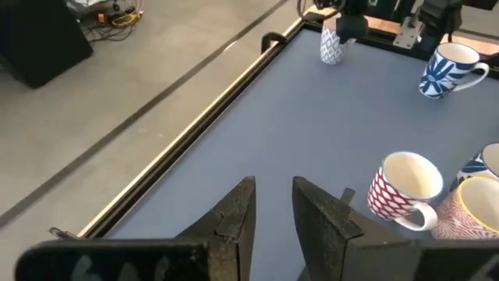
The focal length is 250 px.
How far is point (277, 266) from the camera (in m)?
0.402
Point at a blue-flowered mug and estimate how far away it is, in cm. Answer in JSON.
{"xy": [454, 58], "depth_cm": 55.0}
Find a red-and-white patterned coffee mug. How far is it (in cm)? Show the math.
Pixel: (408, 182)
Opposite edges: (396, 222), (422, 156)
Apparent size = √((422 - 396)² + (222 - 156)²) = 71 px
Physical size ≈ 11.3 cm
Depth = focal length × physical size / apparent size = 250 × 11.3 / 71 = 39.8 cm
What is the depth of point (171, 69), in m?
2.223
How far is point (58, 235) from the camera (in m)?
0.403
